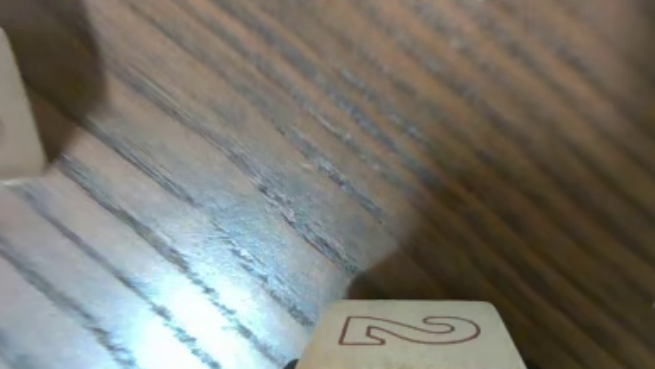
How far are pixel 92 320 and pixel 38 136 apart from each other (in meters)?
0.036

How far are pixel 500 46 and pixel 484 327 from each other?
0.048 meters

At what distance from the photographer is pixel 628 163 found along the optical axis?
92 millimetres

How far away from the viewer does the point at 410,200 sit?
99 mm

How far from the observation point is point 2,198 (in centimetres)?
11.3

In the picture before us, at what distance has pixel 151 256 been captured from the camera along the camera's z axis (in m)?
0.109

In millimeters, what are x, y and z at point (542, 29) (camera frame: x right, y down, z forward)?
(38, -27, 93)

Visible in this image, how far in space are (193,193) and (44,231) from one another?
0.100 ft

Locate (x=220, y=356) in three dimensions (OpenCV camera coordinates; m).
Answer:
(-0.020, 0.033, 0.108)

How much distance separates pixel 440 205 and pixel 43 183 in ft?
0.247

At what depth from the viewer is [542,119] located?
0.308 feet

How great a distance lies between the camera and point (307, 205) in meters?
0.103

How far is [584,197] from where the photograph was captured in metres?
0.093

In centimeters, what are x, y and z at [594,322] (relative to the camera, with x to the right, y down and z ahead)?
(4.9, 2.5, 9.4)

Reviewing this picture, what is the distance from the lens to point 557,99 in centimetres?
9.3

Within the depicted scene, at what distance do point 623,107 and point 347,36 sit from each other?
50mm

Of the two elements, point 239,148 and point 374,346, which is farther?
point 239,148

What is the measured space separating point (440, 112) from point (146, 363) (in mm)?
74

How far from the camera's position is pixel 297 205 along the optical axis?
0.103 m

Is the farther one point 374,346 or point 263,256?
point 263,256

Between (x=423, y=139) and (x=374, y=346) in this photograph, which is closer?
(x=374, y=346)
